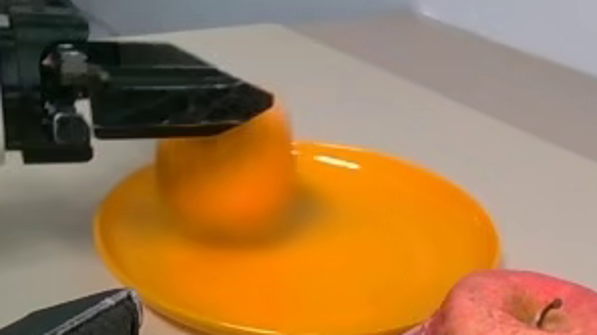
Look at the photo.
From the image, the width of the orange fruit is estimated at 2.8 inches.
